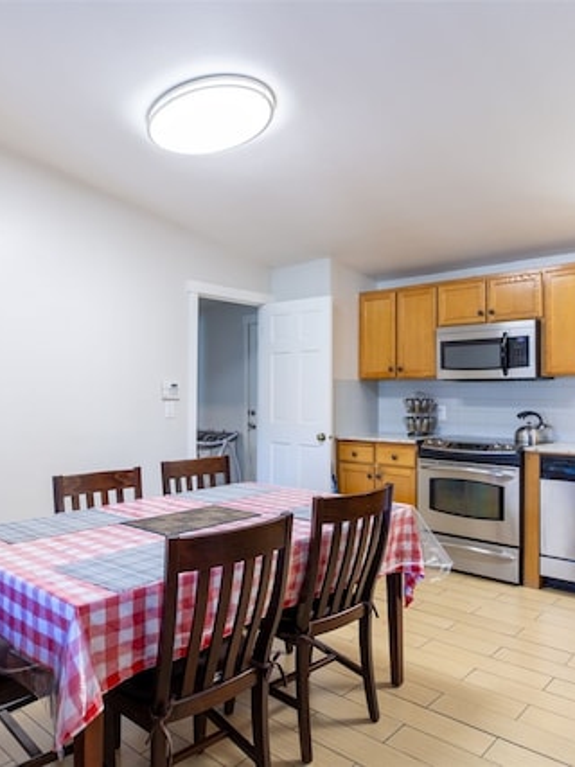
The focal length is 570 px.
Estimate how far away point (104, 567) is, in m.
1.625
